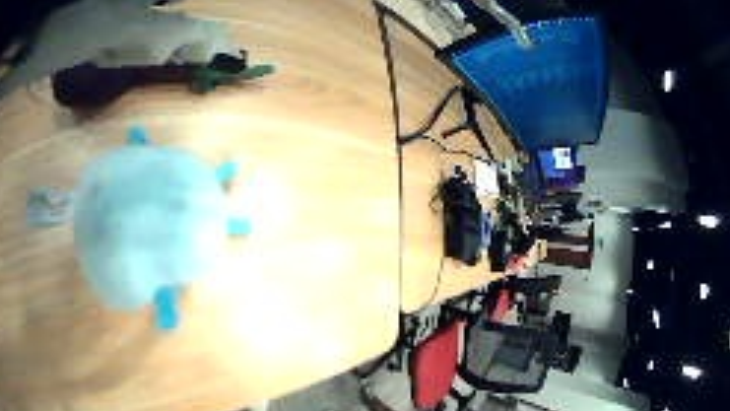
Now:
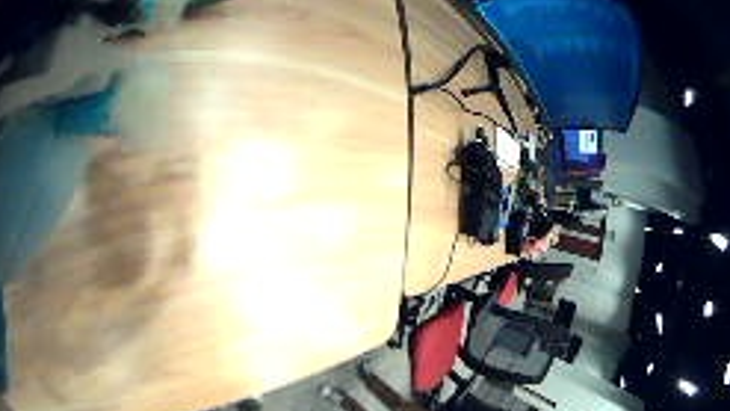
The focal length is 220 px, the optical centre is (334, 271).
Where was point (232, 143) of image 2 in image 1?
[276, 195]
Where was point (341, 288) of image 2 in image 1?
[352, 303]
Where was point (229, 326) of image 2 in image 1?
[270, 333]
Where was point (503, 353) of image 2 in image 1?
[502, 369]
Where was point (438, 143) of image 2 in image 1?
[423, 182]
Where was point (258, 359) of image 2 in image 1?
[290, 361]
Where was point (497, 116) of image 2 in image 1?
[475, 150]
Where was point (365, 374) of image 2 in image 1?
[367, 398]
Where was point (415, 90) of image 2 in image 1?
[402, 140]
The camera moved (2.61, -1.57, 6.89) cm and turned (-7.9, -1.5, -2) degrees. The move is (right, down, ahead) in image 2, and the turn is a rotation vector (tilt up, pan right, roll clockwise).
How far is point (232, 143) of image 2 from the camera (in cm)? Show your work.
Match in image 1: (276, 195)
Lens distortion: too large to triangulate
Depth ≈ 14.6 cm
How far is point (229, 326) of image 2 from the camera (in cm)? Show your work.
Match in image 1: (270, 333)
Lens distortion: too large to triangulate
Depth ≈ 18.5 cm
